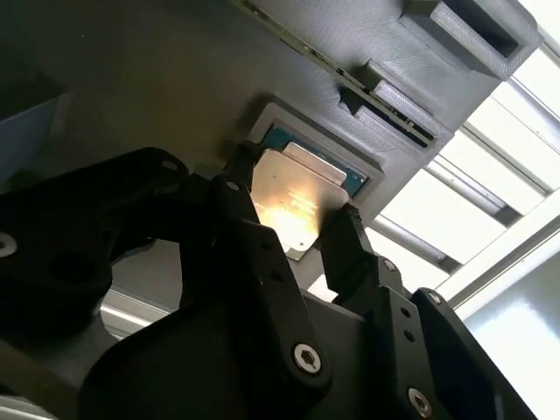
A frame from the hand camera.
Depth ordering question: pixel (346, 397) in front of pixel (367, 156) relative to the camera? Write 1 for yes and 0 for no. 1
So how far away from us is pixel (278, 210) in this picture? About 5.8 inches from the camera.
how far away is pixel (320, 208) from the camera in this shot About 5.9 inches from the camera.
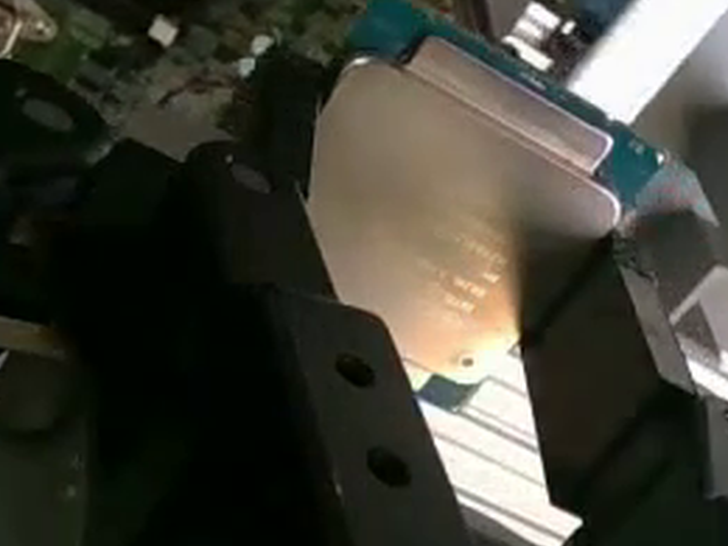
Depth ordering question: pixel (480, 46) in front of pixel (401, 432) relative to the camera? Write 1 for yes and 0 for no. 0
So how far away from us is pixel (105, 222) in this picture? About 4.3 inches from the camera.
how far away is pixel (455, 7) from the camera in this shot About 12.0 inches from the camera.
